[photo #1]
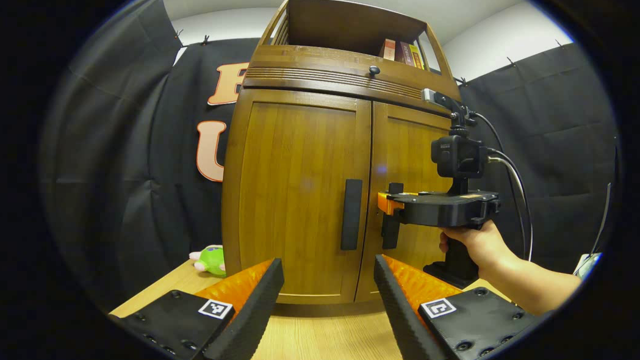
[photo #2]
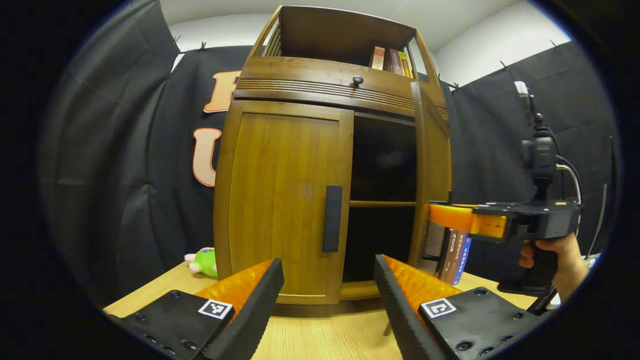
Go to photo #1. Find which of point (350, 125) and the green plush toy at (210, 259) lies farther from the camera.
green plush toy at (210, 259)
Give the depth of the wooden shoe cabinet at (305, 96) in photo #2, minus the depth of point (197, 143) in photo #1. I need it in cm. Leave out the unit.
-39.8
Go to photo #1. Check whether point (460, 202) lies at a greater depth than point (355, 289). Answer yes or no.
No
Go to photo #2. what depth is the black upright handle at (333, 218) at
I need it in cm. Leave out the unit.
35.5
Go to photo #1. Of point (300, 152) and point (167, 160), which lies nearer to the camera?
point (300, 152)
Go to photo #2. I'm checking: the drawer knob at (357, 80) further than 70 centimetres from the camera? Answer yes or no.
No
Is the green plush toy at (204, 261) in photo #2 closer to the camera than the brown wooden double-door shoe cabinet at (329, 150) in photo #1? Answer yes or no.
No
